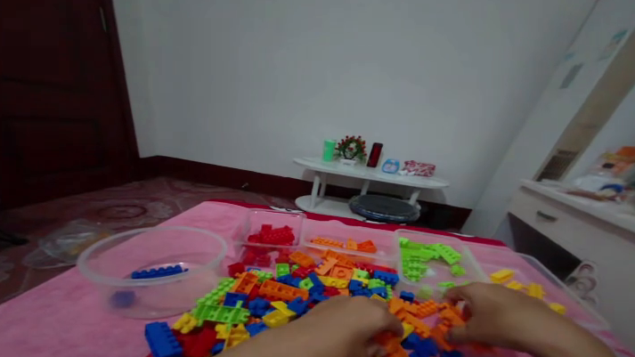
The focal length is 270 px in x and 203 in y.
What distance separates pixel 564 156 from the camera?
1239mm

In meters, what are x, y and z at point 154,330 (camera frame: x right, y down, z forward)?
(-0.167, 0.204, 0.256)

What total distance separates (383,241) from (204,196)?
6.606ft

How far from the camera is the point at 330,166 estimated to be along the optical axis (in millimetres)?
1938

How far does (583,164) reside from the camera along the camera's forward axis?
1222 mm

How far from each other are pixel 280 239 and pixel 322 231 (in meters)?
0.136

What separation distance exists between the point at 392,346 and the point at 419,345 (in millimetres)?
63

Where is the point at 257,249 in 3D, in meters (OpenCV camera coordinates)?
(-0.105, 0.164, 0.463)

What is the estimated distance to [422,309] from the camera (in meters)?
0.341

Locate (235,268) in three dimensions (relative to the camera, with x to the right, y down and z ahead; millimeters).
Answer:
(-123, 179, 392)

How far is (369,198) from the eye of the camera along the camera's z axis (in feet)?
4.235

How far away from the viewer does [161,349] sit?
9.09 inches

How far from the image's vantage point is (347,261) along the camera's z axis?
425mm

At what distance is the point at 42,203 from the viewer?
1965 mm

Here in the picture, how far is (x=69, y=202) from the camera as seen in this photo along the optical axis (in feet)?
6.696
